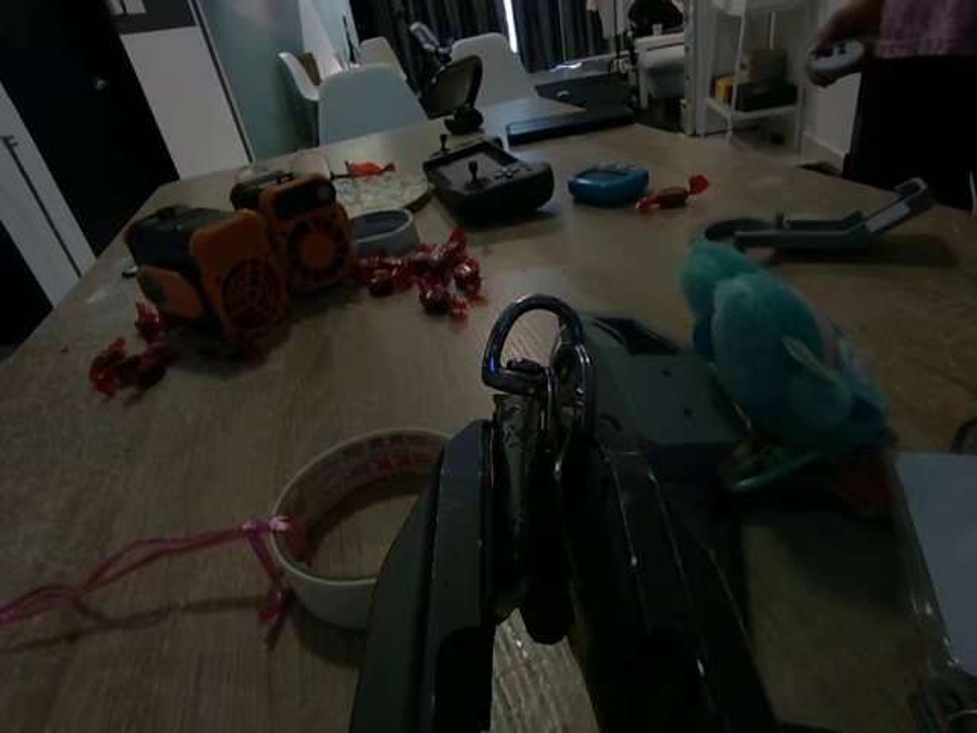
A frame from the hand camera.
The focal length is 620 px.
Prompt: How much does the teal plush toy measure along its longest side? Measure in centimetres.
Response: 8.8

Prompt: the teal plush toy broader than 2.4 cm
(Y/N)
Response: Y.

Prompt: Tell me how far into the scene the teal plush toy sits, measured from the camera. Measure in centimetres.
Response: 19.0

